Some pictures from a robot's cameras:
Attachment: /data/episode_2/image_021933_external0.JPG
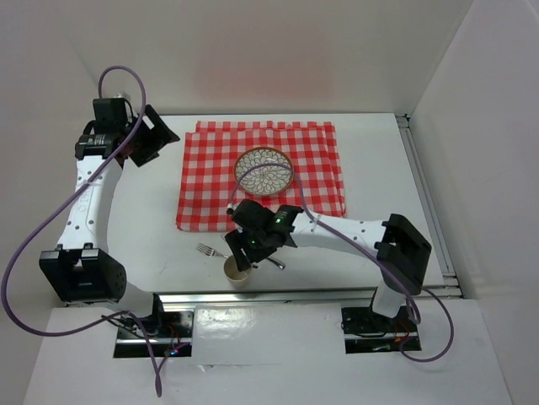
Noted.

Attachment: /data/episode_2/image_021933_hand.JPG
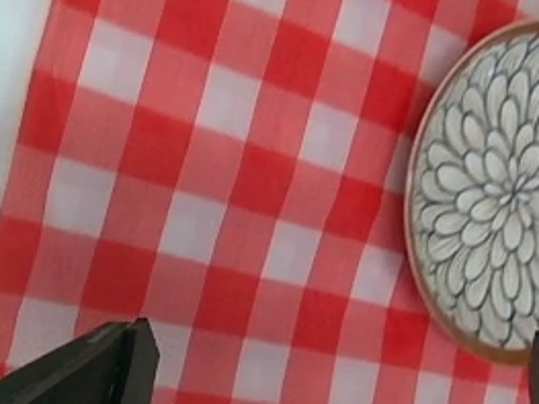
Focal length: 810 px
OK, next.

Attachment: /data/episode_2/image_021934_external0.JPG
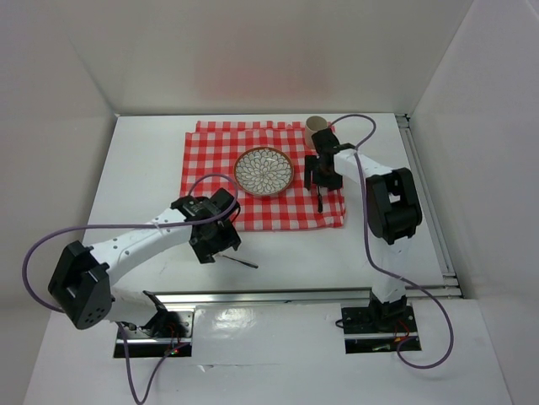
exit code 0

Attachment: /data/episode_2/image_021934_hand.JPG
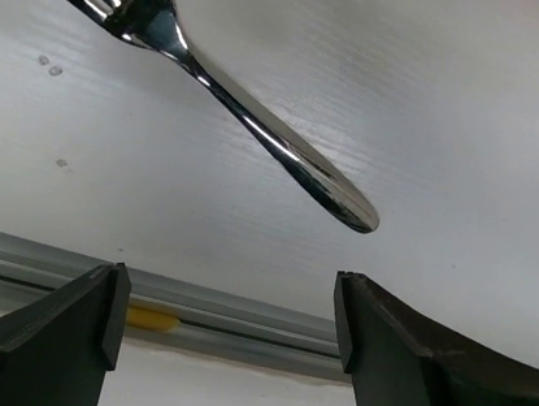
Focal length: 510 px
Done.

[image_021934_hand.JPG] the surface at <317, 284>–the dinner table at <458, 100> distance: 11.4 centimetres
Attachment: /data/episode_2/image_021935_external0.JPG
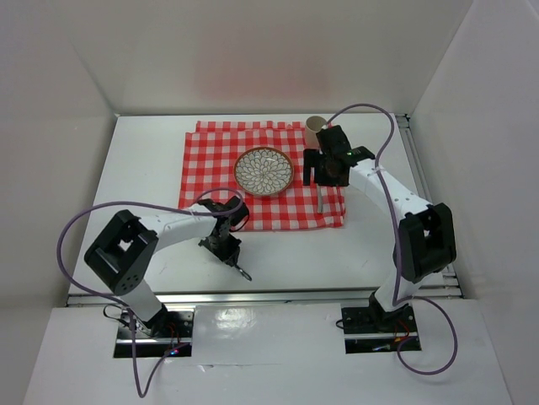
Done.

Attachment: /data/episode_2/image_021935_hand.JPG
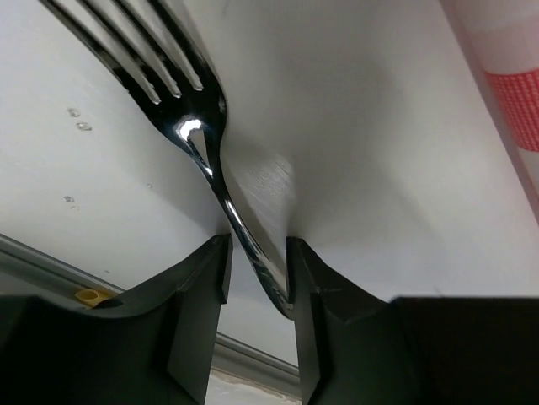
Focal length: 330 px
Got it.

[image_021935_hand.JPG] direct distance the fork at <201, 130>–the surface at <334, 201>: 5.8 centimetres
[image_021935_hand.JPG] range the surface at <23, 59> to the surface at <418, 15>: 10.9 centimetres
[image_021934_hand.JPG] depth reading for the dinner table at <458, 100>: 21.4 centimetres
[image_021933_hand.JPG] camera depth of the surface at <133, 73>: 38.7 centimetres
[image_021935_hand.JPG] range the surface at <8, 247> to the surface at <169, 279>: 11.4 centimetres
